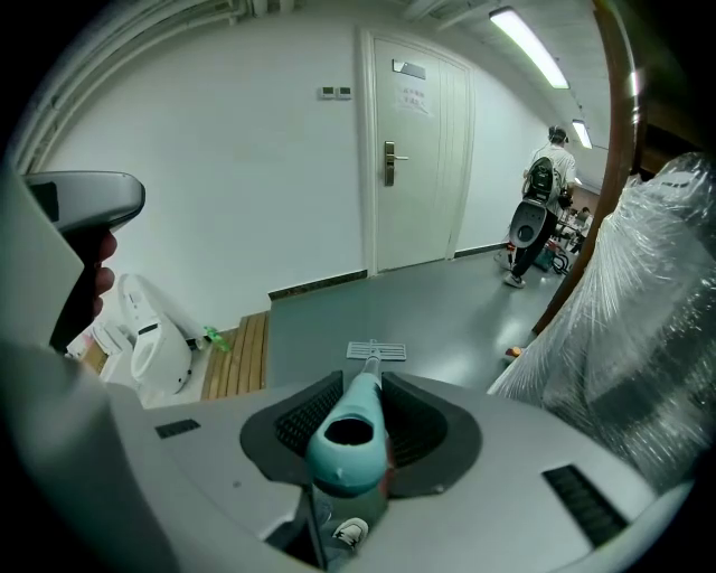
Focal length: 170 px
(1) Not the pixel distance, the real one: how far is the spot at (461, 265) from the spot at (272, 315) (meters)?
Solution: 2.27 m.
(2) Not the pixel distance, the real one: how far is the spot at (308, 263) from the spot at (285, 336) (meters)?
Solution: 0.69 m.
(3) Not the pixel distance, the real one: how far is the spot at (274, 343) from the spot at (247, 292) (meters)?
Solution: 0.63 m.
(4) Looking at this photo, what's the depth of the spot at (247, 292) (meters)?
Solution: 1.47 m.
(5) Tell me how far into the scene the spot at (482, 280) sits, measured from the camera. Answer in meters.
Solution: 1.78 m.
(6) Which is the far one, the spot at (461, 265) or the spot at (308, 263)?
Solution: The spot at (461, 265).
